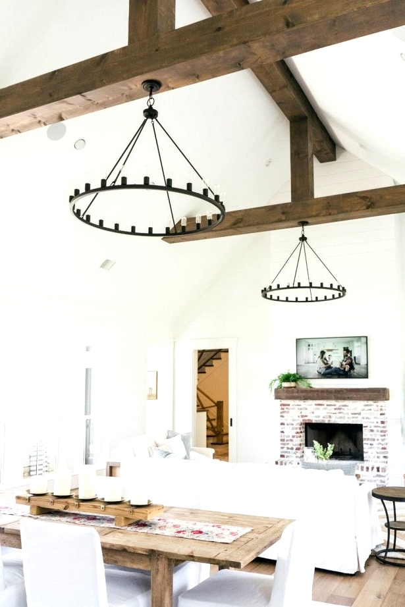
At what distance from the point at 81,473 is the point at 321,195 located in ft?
24.9

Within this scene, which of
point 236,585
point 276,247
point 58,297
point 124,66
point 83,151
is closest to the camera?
point 236,585

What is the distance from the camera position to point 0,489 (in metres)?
6.93

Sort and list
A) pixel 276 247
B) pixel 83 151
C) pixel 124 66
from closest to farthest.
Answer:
1. pixel 124 66
2. pixel 83 151
3. pixel 276 247

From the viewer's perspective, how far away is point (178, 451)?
288 inches

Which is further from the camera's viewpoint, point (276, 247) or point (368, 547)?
point (276, 247)

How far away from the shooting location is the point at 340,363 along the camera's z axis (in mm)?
9188

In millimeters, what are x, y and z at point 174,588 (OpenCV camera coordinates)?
(-152, 1533, 3104)

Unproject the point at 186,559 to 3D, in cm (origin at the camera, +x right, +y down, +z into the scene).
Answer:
(-7, 107, 241)

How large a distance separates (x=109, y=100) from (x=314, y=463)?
410 centimetres

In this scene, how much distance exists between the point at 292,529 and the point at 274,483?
2.27 metres

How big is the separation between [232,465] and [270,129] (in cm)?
489

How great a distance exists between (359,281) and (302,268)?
1014mm

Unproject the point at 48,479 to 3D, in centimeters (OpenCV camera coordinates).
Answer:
(-211, 241, 789)

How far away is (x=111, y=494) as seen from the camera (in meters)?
2.98

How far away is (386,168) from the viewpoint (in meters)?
8.65

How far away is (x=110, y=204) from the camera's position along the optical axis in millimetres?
7113

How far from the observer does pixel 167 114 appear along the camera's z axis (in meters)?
6.38

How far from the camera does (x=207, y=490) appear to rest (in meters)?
4.99

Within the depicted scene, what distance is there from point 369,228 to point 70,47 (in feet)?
18.9

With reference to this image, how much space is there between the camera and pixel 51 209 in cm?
655
